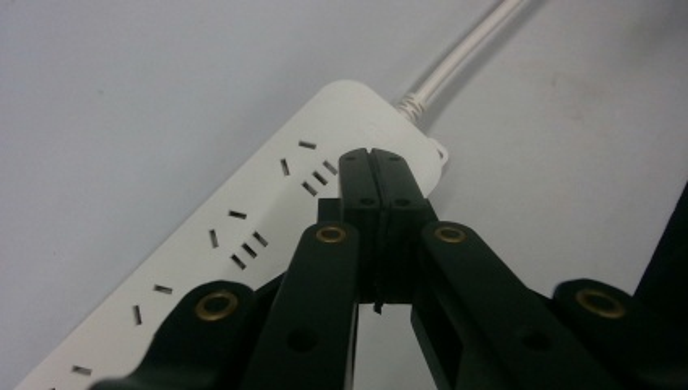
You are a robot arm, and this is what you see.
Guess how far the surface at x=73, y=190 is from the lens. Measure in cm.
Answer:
18.2 centimeters.
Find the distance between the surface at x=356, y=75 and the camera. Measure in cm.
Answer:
19.6 centimeters.
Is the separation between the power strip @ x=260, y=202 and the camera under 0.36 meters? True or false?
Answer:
True.
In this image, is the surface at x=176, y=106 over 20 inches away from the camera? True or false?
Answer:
False.
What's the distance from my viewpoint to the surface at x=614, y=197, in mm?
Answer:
185 millimeters.
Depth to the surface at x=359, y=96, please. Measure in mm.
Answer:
159 millimeters.
